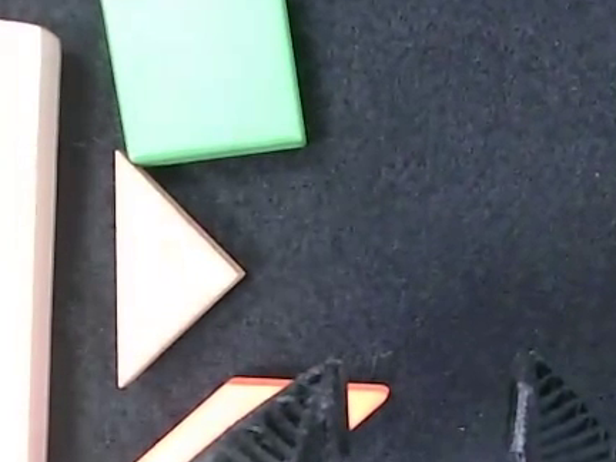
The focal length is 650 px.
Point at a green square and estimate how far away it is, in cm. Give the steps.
Pixel: (198, 36)
Endpoints: (115, 76), (291, 51)
Apparent span = sqrt((291 - 115)^2 + (76 - 51)^2) = 178 px
Real span: about 3.6 cm
Distance = focal length * real span / apparent span = 650 * 3.6 / 178 = 13.1 cm
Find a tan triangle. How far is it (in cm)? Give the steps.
Pixel: (173, 271)
Endpoints: (116, 269), (240, 267)
Apparent span = sqrt((240 - 116)^2 + (269 - 267)^2) = 124 px
Real span: about 2.5 cm
Distance = focal length * real span / apparent span = 650 * 2.5 / 124 = 13.1 cm
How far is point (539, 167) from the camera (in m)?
0.146
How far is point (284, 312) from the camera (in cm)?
14.5
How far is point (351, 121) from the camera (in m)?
0.142
